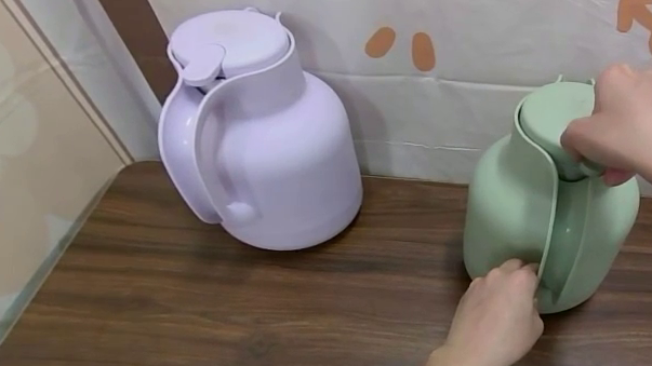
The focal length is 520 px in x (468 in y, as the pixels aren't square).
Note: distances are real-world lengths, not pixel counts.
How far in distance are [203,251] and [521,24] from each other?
43.5 centimetres

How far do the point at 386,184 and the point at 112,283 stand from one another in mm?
318

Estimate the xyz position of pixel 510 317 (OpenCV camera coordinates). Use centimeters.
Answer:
(11.9, 10.0, 32.6)

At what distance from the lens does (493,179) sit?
0.424m

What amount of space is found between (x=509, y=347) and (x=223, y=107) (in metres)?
0.313

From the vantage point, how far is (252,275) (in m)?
0.613

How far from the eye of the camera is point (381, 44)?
21.10 inches

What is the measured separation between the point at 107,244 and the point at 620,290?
57.6 centimetres

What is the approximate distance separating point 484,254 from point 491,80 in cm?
21.3

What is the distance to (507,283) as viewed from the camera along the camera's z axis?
348mm

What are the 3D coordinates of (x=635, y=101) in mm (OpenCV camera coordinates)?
(164, -52, 255)

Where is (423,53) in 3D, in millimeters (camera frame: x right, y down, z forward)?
(96, -145, 534)

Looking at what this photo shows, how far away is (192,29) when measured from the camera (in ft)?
1.572

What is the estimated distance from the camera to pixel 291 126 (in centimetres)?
49.2

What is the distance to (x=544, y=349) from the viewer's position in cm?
48.7

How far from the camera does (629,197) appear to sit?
14.86 inches

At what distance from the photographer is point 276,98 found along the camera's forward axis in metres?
0.477
